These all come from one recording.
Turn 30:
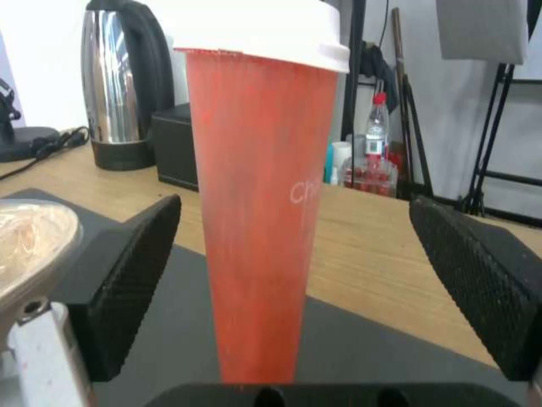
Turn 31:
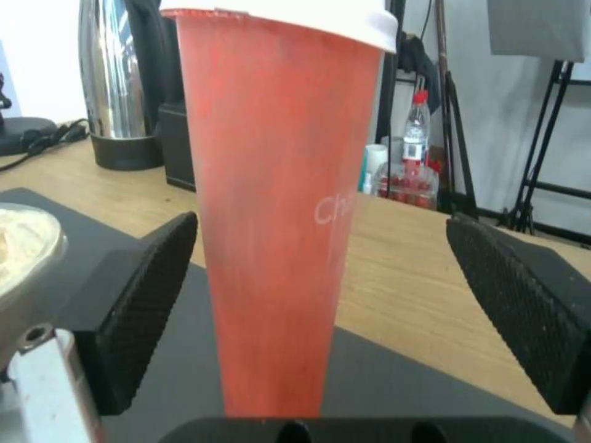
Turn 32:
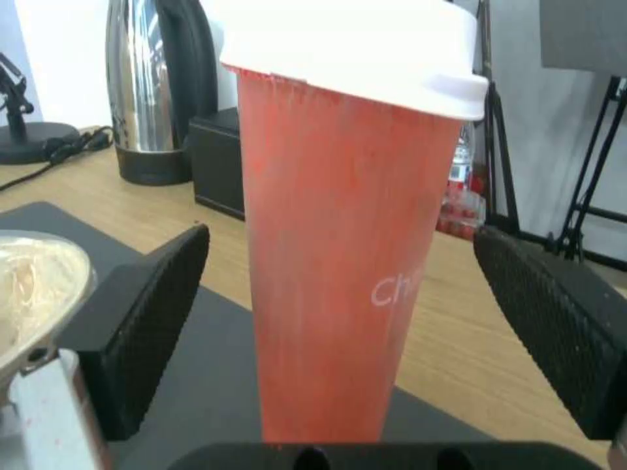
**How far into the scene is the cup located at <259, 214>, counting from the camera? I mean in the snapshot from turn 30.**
137 millimeters

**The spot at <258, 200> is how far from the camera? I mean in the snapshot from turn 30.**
134 millimeters

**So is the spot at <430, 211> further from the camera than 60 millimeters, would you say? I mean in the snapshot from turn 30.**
Yes

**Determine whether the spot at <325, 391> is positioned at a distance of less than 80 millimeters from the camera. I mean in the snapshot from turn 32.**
No

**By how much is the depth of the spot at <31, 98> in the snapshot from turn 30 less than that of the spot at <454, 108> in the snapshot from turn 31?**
1204 millimeters

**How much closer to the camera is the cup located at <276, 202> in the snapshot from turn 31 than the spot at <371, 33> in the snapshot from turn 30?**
2091 millimeters

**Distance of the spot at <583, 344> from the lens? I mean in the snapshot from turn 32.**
79 millimeters

